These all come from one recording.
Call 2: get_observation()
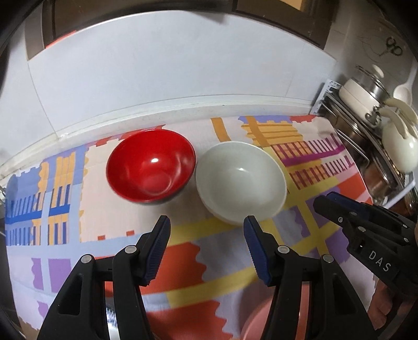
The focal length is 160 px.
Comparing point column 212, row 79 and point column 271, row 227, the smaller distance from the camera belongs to point column 271, row 227.
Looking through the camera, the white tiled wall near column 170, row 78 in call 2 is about 24.7 centimetres away.
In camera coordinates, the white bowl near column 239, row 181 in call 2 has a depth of 24.9 centimetres.
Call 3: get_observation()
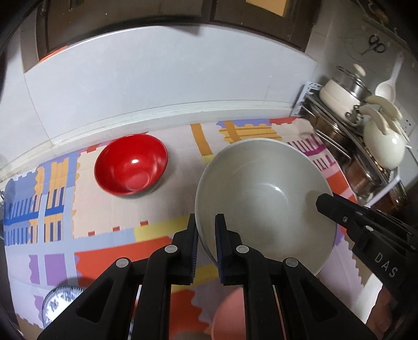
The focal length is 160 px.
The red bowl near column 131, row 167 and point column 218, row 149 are 18.0 centimetres apart.
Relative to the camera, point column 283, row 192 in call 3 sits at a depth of 15.7 centimetres.
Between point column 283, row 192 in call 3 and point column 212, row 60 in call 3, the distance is 28.5 centimetres.
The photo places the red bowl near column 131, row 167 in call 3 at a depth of 26.0 centimetres.
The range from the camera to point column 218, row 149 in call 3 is 33.8 centimetres.
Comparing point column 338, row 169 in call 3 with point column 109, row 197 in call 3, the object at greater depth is point column 338, row 169 in call 3.
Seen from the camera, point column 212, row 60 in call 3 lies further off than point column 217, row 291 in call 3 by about 8.4 centimetres.
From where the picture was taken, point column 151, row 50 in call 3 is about 20.5 centimetres away.
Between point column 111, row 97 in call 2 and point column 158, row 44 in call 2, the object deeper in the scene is point column 111, row 97 in call 2.
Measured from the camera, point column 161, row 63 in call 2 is 21.6 centimetres away.
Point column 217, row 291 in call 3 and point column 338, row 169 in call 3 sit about 45.1 centimetres from each other.
